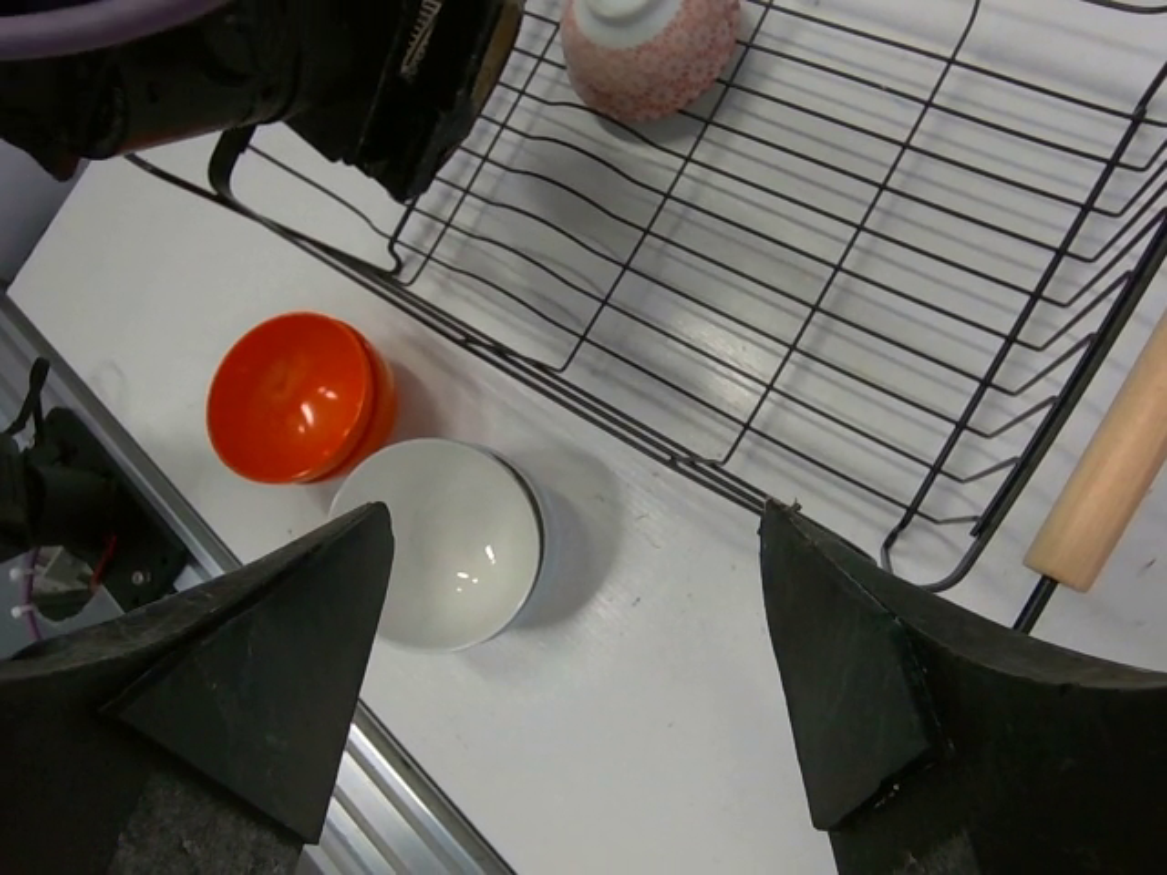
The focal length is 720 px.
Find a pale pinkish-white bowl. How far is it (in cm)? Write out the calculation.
Position in the image: (642, 59)
Edges: (566, 61), (728, 61)
Size in pixels = 728 - 566 = 162 px
Physical size ~ 10.1 cm
Depth = focal length * physical size / size in pixels = 720 * 10.1 / 162 = 44.9 cm
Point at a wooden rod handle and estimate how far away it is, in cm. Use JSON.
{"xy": [1113, 478], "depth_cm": 20.6}
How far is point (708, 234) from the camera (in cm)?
45.1
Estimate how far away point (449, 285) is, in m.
0.509
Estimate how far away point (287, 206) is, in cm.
56.9
